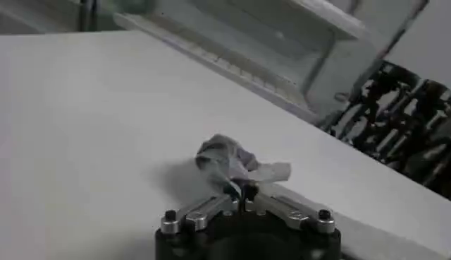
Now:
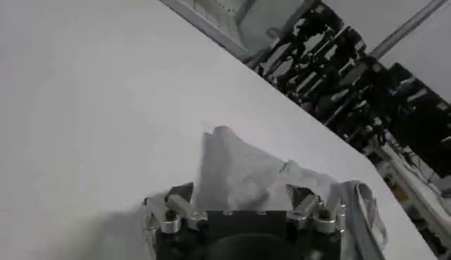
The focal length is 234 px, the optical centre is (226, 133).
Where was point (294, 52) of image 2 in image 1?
[367, 112]
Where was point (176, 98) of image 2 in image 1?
[265, 160]
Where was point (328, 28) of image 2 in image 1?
[402, 84]
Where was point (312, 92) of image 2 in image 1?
[397, 150]
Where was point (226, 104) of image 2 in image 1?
[307, 163]
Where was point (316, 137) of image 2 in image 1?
[412, 197]
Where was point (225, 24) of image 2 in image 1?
[292, 95]
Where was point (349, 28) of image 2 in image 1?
[427, 81]
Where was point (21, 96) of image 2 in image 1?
[170, 160]
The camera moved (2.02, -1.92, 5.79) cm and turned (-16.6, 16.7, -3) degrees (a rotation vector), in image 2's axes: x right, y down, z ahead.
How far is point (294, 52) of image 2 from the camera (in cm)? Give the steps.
Match in image 1: (367, 112)
Lens distortion: small
With the camera's turn undone = (367, 112) rotated by (16.6, -16.7, 3) degrees = (294, 52)
Parallax in x = 294 - 294 = 0 px, too small to triangulate
Estimated depth ≈ 107.6 cm
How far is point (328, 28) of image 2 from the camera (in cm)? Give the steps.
Match in image 1: (402, 84)
Lens distortion: small
With the camera's turn undone = (402, 84) rotated by (16.6, -16.7, 3) degrees = (327, 28)
Parallax in x = 327 - 328 = -1 px, too small to triangulate
Estimated depth ≈ 97.7 cm
